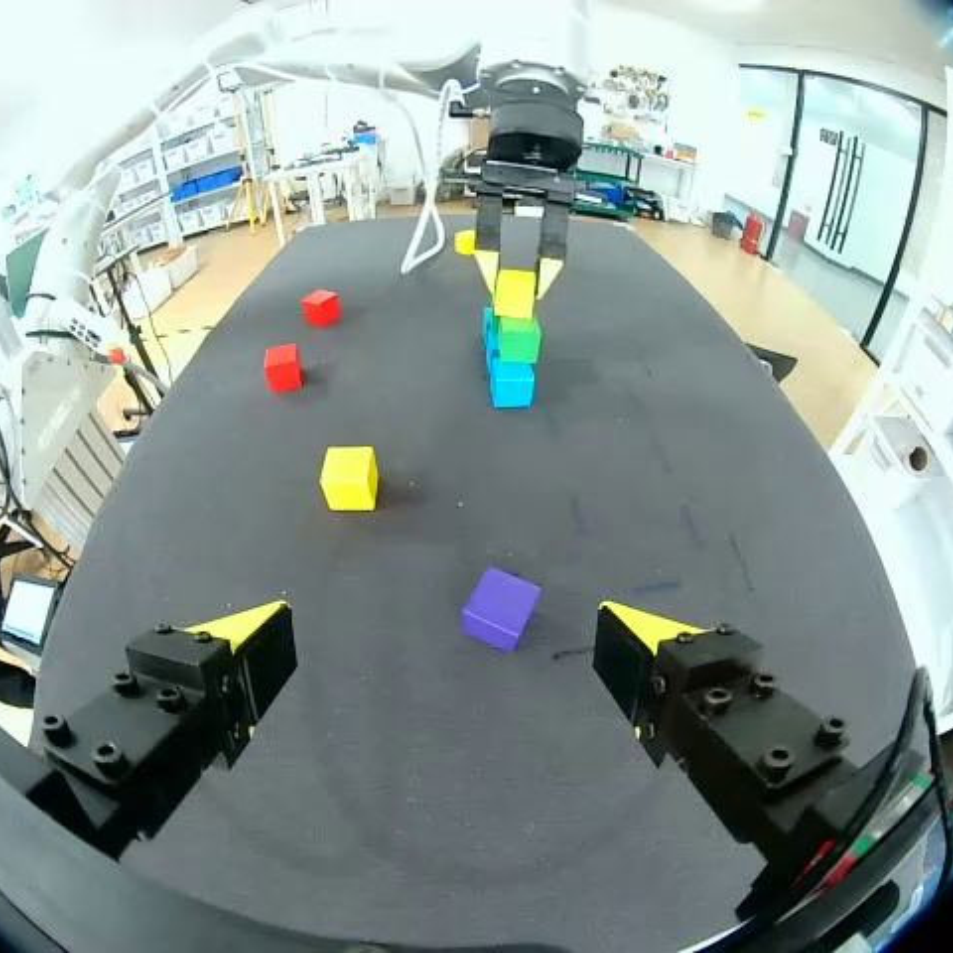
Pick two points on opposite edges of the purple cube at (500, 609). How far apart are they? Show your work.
Real span ≈ 3.1 cm
Endpoints: (471, 594), (528, 623)
Apparent span = sqrt((528 - 471)^2 + (623 - 594)^2) = 64 px
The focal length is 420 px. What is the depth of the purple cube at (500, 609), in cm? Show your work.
Depth = focal length * real span / apparent span = 420 * 3.1 / 64 = 20.3 cm
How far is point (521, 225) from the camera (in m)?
0.68
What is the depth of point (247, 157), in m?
2.79
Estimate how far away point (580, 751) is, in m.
0.17
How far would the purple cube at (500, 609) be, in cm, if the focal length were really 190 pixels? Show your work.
Depth = focal length * real span / apparent span = 190 * 3.1 / 64 = 9.2 cm
